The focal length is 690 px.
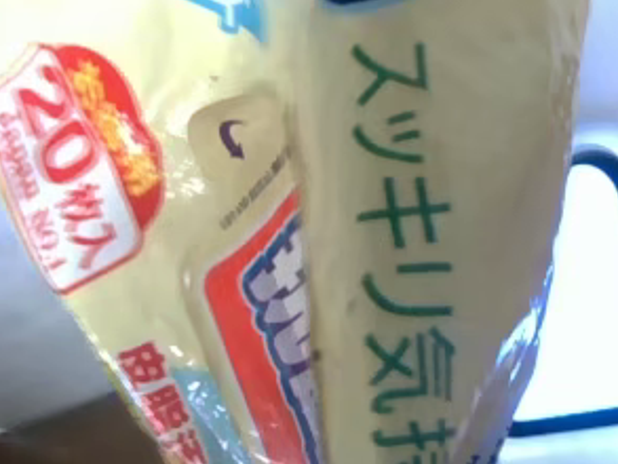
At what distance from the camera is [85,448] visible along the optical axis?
643mm

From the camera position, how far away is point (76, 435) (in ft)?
2.19

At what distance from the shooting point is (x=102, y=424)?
24.94 inches

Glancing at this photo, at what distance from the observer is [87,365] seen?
60.4cm

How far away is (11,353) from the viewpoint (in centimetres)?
58.3

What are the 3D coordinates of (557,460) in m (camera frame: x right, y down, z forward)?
(0.082, 0.075, 0.213)

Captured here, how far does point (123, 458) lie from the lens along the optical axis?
577 millimetres

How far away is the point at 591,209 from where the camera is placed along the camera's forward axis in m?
0.21

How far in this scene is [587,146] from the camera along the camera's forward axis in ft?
0.69

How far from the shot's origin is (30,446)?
741 millimetres
